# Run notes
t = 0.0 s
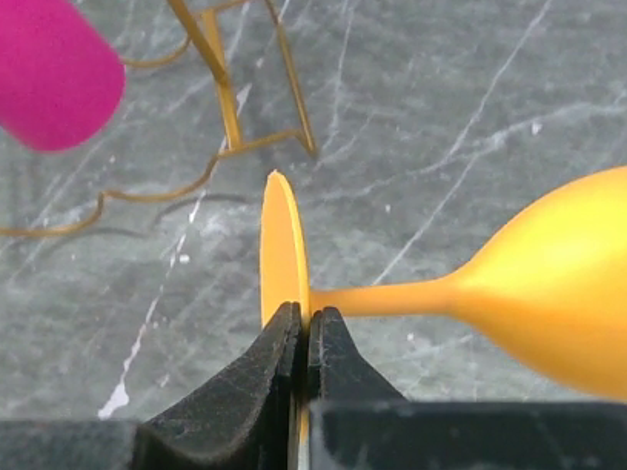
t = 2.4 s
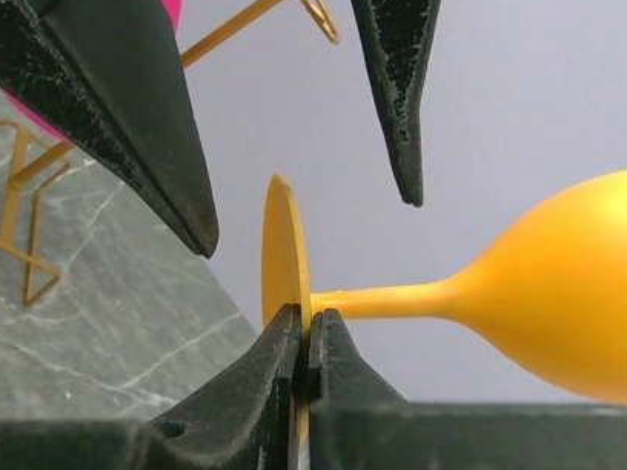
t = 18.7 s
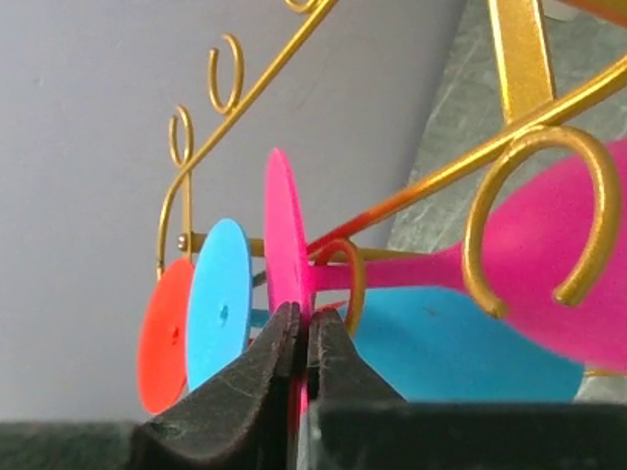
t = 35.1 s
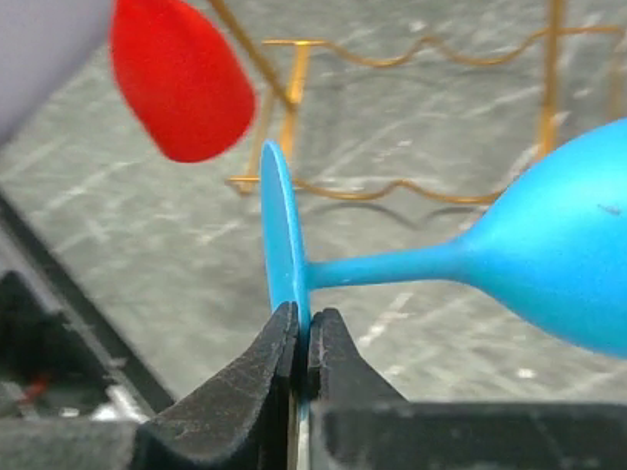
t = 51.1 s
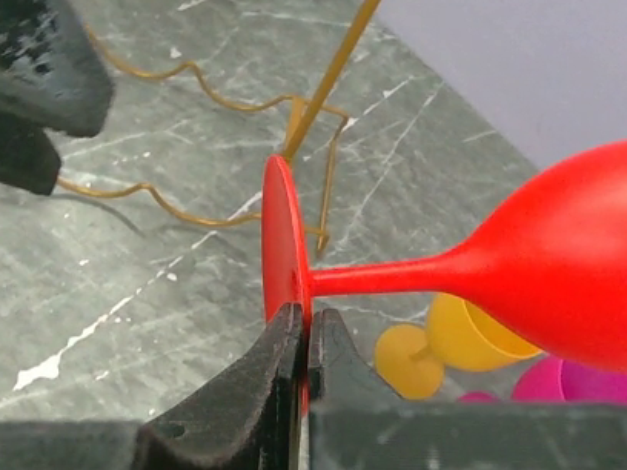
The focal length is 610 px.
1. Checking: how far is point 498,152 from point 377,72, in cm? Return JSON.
{"answer_cm": 18.2}
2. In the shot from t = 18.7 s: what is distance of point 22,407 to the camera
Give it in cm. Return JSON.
{"answer_cm": 69.2}
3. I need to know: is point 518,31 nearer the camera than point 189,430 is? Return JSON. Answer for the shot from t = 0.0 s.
{"answer": false}
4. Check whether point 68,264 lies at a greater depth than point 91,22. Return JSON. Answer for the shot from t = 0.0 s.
{"answer": false}
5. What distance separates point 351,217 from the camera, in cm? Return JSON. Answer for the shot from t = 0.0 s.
{"answer_cm": 50.4}
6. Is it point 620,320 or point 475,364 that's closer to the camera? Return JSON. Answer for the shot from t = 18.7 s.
{"answer": "point 620,320"}
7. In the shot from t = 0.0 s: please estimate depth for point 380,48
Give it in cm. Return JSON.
{"answer_cm": 55.5}
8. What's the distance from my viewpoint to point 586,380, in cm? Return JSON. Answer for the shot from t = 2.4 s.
{"answer_cm": 17.4}
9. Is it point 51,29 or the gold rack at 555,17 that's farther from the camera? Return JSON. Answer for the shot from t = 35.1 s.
{"answer": "point 51,29"}
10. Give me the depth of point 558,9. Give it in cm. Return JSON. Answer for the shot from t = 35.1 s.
{"answer_cm": 38.6}
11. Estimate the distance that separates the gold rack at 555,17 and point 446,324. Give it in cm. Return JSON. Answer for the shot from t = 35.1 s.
{"answer_cm": 25.0}
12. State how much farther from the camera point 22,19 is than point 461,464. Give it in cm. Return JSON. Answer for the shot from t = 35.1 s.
{"answer_cm": 67.7}
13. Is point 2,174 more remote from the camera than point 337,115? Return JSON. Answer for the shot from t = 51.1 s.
{"answer": false}
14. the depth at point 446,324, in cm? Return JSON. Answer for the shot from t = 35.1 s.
{"answer_cm": 50.4}
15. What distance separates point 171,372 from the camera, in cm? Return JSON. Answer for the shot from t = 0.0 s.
{"answer_cm": 48.8}
